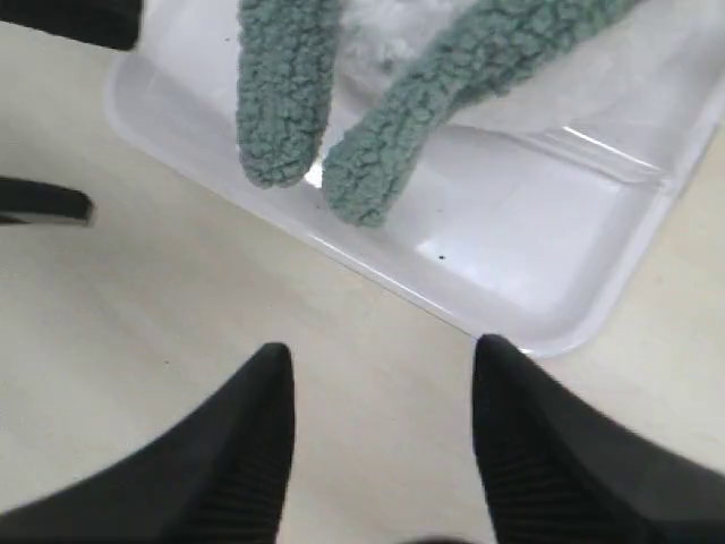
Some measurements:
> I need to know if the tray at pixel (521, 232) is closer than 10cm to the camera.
Nope
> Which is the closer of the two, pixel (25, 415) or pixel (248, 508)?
Pixel (248, 508)
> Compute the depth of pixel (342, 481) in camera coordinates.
Approximately 24.8cm
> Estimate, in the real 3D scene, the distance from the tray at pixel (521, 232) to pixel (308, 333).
Approximately 10.8cm
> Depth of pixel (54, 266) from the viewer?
Approximately 28.3cm
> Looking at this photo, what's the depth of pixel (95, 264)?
Approximately 28.0cm
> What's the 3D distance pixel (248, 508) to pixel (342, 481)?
Approximately 17.6cm
